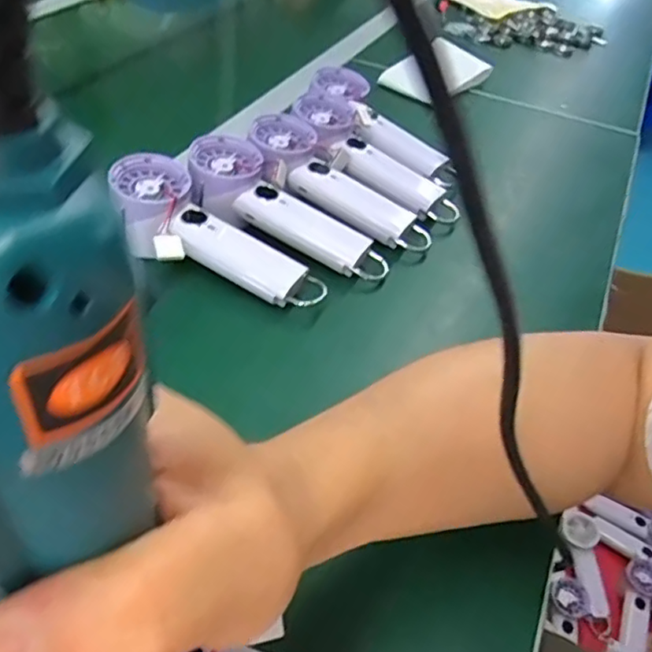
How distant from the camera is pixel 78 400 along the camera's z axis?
3.21 inches

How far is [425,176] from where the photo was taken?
59.6cm

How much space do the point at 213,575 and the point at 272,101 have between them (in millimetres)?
878

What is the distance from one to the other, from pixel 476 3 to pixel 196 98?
883 millimetres

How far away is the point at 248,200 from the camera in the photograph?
511 mm

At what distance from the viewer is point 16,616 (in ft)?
0.321

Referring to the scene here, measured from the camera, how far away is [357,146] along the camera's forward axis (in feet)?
1.961

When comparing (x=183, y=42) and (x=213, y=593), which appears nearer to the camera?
(x=213, y=593)

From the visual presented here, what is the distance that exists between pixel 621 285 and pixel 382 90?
545 mm

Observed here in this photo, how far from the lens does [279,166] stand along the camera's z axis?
529 millimetres

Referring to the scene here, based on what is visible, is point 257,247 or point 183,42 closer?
point 257,247

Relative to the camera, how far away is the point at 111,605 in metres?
0.102

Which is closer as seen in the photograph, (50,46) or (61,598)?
(61,598)

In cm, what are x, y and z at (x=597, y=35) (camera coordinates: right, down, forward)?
(47.1, -50.6, 105.6)

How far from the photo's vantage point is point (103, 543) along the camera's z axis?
110 millimetres

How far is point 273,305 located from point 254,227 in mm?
82

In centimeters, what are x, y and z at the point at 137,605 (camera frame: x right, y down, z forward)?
(-3.3, 4.8, 10.4)

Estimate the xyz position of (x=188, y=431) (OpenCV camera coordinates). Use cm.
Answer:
(-3.4, 2.6, 14.8)

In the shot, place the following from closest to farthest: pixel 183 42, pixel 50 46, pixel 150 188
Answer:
pixel 150 188 < pixel 50 46 < pixel 183 42

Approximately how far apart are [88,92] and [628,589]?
157.9 centimetres

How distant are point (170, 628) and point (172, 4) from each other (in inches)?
62.67

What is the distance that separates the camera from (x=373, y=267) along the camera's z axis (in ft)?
1.722

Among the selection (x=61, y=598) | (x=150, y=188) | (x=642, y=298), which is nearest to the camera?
(x=61, y=598)
